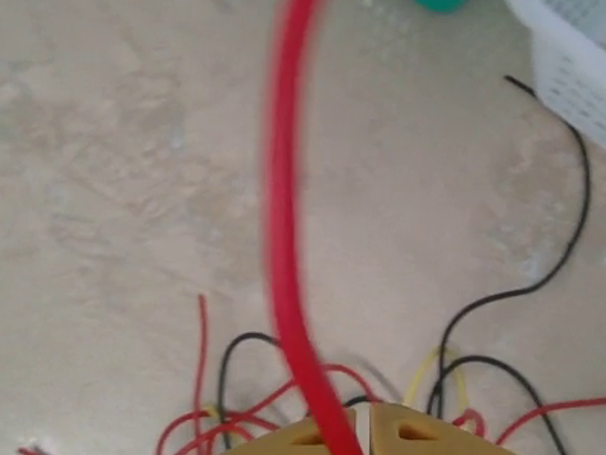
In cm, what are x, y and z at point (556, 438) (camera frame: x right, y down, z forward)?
(12.7, 10.7, 29.2)

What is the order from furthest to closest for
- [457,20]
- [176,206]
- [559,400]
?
[457,20] → [176,206] → [559,400]

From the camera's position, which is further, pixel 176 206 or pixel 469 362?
pixel 176 206

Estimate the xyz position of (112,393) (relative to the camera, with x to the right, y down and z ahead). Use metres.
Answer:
(-0.099, 0.087, 0.326)

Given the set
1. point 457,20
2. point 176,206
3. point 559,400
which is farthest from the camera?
point 457,20

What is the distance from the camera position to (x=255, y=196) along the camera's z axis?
35.5 cm

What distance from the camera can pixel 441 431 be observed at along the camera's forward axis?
8.1cm

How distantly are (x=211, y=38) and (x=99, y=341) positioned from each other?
0.654 ft

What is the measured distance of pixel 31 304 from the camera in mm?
347

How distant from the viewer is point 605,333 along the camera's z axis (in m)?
0.310

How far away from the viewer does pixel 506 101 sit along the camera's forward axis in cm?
36.1

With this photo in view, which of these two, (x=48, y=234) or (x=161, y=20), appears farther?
(x=161, y=20)

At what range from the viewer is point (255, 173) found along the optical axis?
36.0cm

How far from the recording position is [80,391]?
328 mm

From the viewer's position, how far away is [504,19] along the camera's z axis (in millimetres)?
381

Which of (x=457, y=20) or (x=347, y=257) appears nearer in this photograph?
(x=347, y=257)

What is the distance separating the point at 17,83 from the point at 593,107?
0.346 metres

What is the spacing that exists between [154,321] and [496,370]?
0.186 m

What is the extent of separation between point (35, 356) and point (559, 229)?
0.297 metres

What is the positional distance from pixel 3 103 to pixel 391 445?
15.21 inches

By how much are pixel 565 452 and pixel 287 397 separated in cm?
14.4

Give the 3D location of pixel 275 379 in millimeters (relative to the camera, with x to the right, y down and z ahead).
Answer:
(-14, 80, 320)

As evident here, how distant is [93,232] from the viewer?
0.357m
